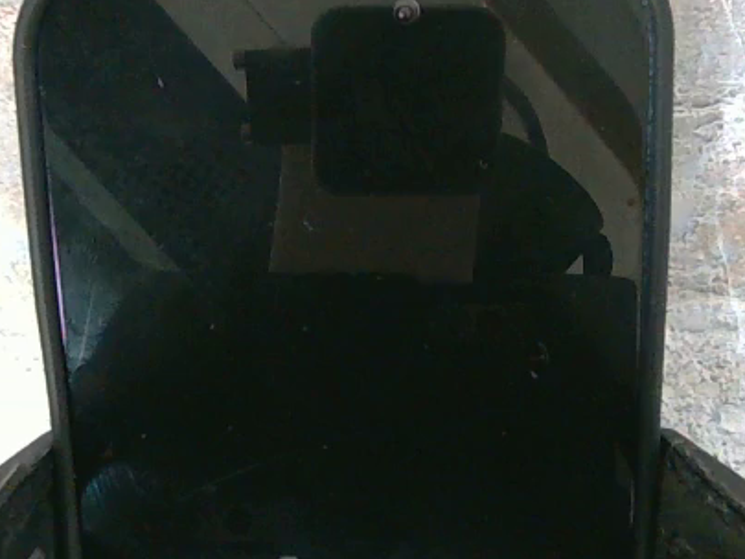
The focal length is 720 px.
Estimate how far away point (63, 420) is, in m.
0.09
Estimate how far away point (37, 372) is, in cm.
9.6
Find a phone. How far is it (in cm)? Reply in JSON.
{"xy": [346, 170], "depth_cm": 8.3}
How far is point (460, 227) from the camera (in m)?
0.08
